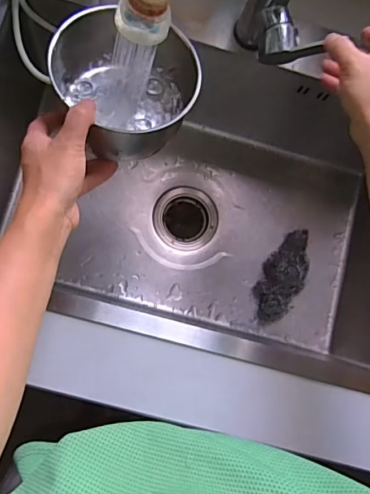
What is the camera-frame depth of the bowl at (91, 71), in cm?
44.8
